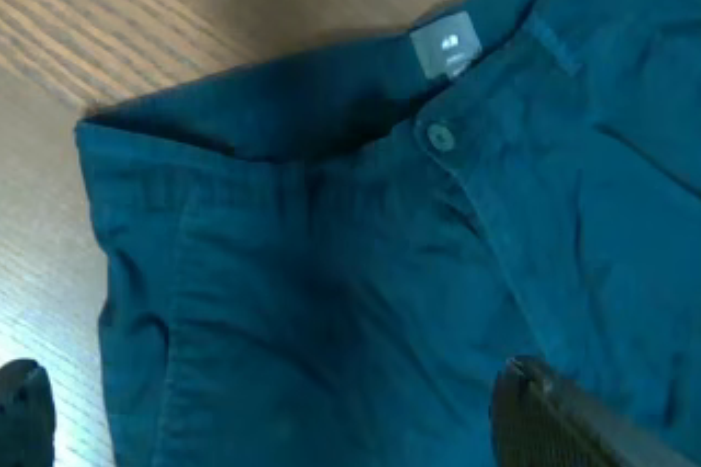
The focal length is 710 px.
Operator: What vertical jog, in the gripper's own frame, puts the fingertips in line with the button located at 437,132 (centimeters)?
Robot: Down by 10.2 centimeters.
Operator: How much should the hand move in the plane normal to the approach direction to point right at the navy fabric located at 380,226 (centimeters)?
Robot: Right by 5.9 centimeters, then down by 14.5 centimeters.
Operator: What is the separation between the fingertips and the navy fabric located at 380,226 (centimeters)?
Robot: Approximately 31.0 centimeters.
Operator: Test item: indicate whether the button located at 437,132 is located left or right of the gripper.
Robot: Right.
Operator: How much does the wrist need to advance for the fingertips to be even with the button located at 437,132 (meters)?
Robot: Approximately 0.300 meters.
